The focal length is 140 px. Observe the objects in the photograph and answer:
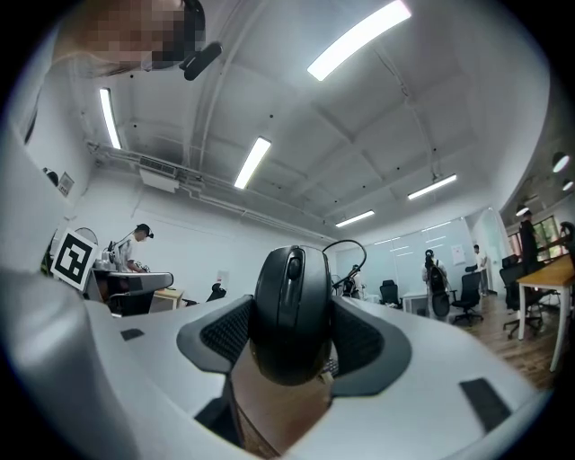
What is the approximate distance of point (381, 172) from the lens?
3.294 metres

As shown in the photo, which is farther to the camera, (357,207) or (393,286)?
(357,207)

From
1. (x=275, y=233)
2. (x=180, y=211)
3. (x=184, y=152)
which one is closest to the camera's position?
(x=184, y=152)

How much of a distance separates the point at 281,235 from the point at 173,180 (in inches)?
141.17

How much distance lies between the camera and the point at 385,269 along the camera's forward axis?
381.7 centimetres

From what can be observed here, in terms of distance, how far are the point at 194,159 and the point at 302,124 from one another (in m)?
2.752

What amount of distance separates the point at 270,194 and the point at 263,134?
2.241m

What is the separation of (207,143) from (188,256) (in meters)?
2.760

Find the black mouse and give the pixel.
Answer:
[292,310]

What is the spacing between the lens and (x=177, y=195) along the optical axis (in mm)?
3093

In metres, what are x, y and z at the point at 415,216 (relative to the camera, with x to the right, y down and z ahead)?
(3.959, -0.464, 3.393)

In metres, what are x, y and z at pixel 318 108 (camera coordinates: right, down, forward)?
(0.529, -2.325, 2.031)

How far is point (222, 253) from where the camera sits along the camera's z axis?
3.391m

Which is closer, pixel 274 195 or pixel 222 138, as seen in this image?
pixel 222 138

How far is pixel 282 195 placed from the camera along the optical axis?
4662 mm

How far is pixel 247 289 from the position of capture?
3.453 metres

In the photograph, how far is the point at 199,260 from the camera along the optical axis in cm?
299.0

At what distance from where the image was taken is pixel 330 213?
5091 millimetres
